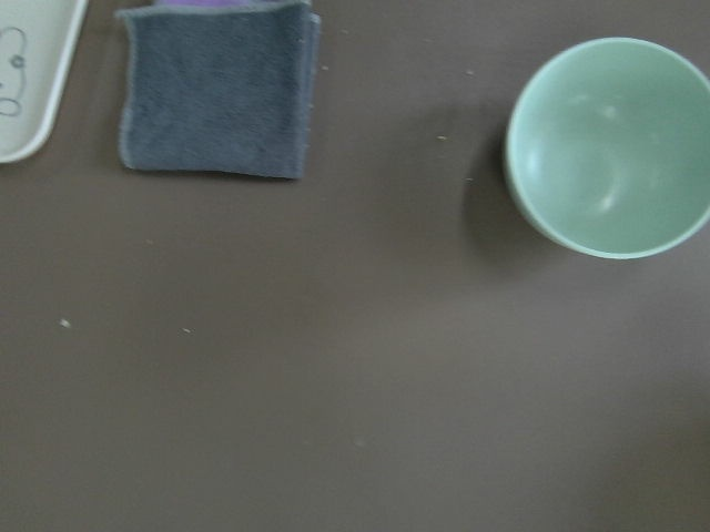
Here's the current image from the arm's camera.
<question>For the log: distance between the surface at <81, 443> and the surface at <494, 377>?</question>
<answer>About 11.1 in.</answer>
<question>From this vantage point, how far off is the surface at <3, 72>?</question>
<answer>Looks like 14.3 in.</answer>
<question>the depth at the surface at <240, 430>?</question>
<answer>Depth: 13.6 in.</answer>
<question>Say how far the surface at <229, 283> is from the surface at <3, 72>.</question>
<answer>Roughly 8.8 in.</answer>
<question>Looking at this photo, what's the depth of the surface at <608, 328>?</question>
<answer>Looks like 13.8 in.</answer>
